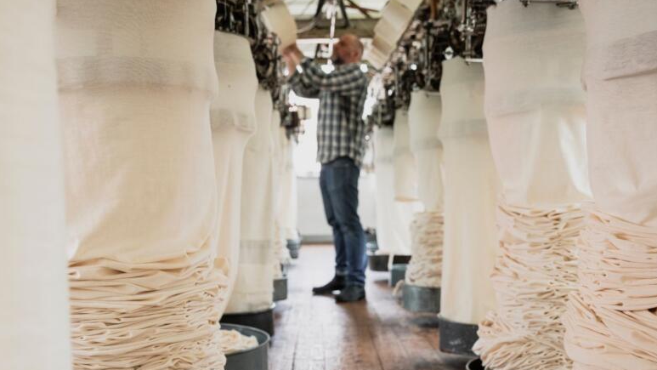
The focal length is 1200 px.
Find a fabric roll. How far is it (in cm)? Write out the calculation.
Position in the image: (231, 140)
Endpoints: (223, 308), (234, 36)
Size in pixels = √((234 − 223)² + (308 − 36)²) = 272 px
Actual size ≈ 112.2 cm
Distance from the camera = focal length × actual size ÷ size in pixels = 1200 × 112.2 ÷ 272 = 495.0 cm
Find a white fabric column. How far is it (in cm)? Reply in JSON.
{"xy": [534, 186], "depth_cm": 452.0}
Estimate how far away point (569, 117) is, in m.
4.473
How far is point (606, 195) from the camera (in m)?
3.461
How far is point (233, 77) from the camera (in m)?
4.947
